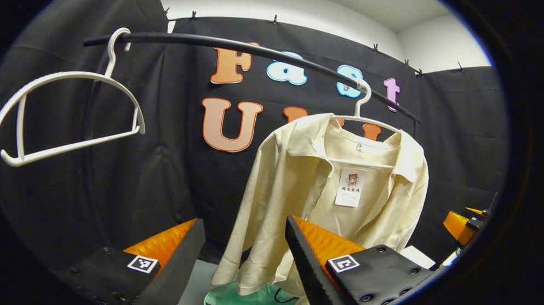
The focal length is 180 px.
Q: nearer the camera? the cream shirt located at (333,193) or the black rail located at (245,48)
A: Pretty sure it's the black rail.
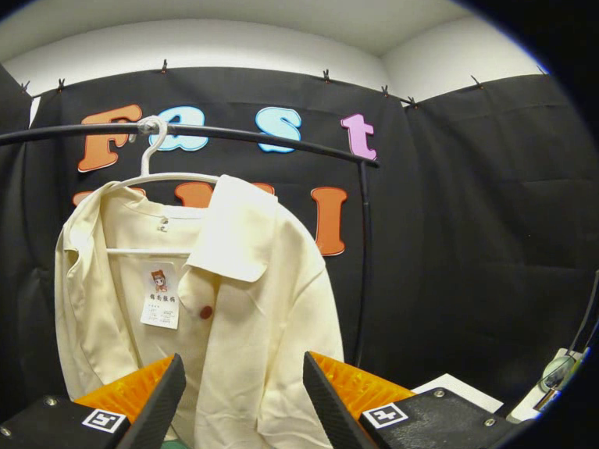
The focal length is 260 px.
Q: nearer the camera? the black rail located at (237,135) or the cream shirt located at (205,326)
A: Pretty sure it's the cream shirt.
